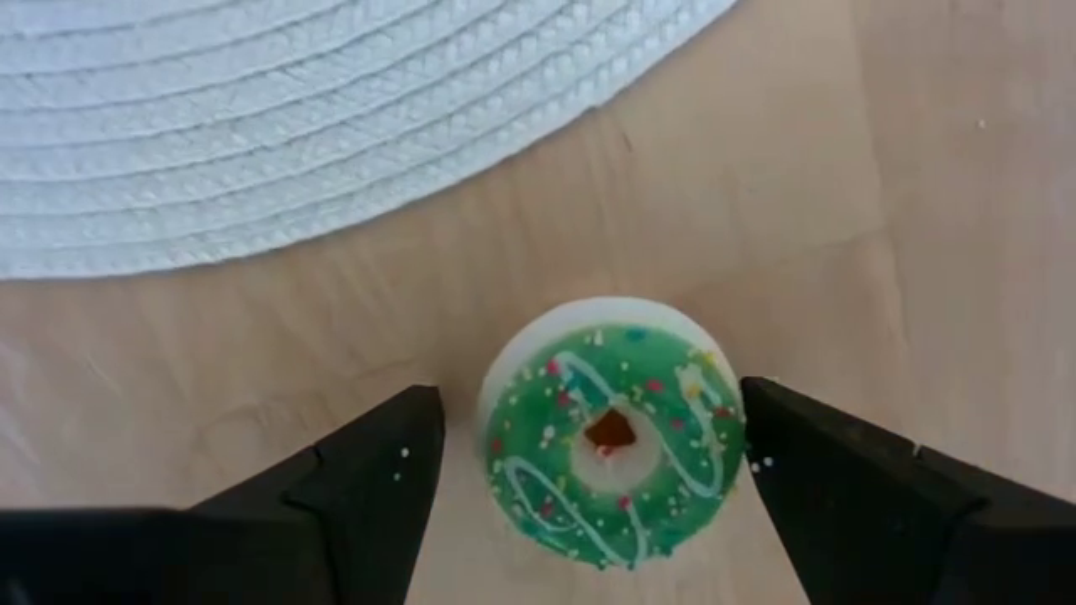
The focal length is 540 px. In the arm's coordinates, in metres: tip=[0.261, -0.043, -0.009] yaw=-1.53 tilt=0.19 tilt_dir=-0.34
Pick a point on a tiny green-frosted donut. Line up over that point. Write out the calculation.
Tiny green-frosted donut: pixel (614, 432)
Spot straight below the gripper: (592, 397)
Offset right in the image: about 0.001 m
Offset up in the image: about 0.000 m
Image right, in the arm's axes = (cos(yaw), sin(yaw)) = (cos(-1.53), sin(-1.53)) = (0.041, -0.999)
Image up, in the arm's axes = (-sin(yaw), cos(yaw)) = (0.999, 0.041)
Move = offset right * image right + offset up * image up = 0.001 * (0.041, -0.999) + 0.000 * (0.999, 0.041) = (0.000, -0.001) m
New position = tip + move = (0.261, -0.043) + (0.000, -0.001) = (0.261, -0.044) m
Distance to move = sqrt(0.000^2 + (-0.001)^2) = 0.001 m
Already lined up (within 0.02 m)? 0.001 < 0.02, so yes
